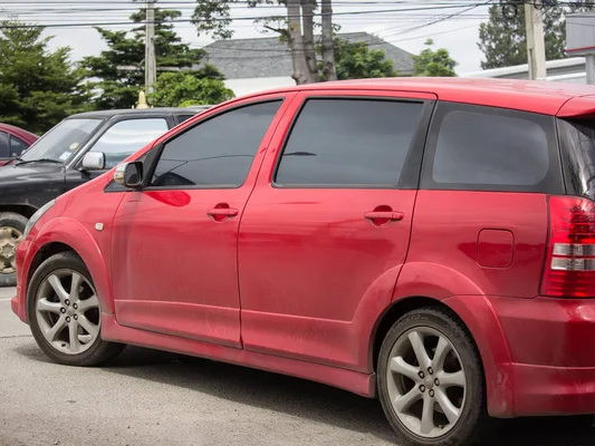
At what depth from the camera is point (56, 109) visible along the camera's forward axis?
193 ft

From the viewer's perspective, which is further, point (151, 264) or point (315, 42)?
point (315, 42)

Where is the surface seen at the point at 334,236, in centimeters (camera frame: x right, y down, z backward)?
(18, 7, -534)

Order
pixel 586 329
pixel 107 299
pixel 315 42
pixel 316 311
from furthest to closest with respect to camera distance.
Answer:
pixel 315 42 > pixel 107 299 > pixel 316 311 > pixel 586 329

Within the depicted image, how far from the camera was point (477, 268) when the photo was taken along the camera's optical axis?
473 centimetres

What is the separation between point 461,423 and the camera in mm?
4826

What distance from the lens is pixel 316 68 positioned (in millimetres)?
41655

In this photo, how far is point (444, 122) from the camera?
512 cm

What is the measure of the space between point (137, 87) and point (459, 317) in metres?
59.1

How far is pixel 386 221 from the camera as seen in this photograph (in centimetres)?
513

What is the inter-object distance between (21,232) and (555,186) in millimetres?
8303

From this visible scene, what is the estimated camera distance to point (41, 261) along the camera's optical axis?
24.1 ft

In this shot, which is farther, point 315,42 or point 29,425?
point 315,42

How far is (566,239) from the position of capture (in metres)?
4.52

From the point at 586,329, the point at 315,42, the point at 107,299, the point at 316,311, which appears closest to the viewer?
the point at 586,329

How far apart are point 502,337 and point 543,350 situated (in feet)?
0.60

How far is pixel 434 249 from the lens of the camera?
16.1 ft

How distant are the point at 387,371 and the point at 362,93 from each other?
1421 millimetres

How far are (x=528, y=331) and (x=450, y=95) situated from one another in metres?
1.21

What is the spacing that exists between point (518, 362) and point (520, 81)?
1622mm

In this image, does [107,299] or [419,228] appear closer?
[419,228]

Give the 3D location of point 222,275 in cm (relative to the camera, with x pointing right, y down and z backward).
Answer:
(-40, 28, -595)

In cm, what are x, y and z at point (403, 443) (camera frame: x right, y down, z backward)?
(50, 104, -524)
